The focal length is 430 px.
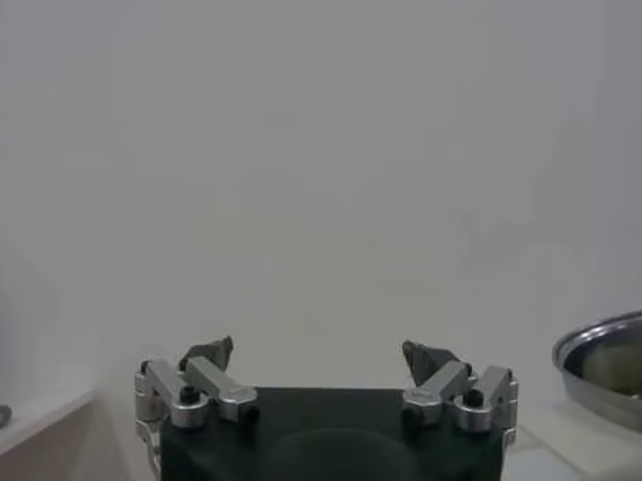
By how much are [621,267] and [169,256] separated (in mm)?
667

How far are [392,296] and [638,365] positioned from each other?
1.020 ft

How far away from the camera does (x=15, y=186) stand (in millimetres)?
662

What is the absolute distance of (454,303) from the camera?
2.107ft

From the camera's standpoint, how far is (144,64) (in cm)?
65.7

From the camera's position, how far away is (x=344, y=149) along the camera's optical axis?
648 mm

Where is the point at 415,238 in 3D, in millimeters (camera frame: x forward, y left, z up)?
(644, -138, 3)

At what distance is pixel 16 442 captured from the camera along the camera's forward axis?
1.619 ft

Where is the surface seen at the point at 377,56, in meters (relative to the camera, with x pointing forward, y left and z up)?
(0.645, -0.083, 0.274)

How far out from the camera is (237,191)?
2.142 ft

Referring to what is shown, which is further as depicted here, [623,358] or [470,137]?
[470,137]

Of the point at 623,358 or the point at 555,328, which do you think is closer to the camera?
the point at 623,358

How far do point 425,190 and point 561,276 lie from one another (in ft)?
0.763

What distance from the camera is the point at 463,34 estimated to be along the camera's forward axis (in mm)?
640

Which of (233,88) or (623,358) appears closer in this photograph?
(623,358)

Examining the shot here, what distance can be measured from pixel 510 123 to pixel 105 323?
68.4 cm

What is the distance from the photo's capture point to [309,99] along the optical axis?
25.57 inches

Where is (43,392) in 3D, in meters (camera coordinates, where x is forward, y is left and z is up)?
(0.656, 0.439, -0.241)

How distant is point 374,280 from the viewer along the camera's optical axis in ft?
2.119

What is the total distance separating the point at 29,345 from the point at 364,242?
553 millimetres

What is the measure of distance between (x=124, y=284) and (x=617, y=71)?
2.606 feet
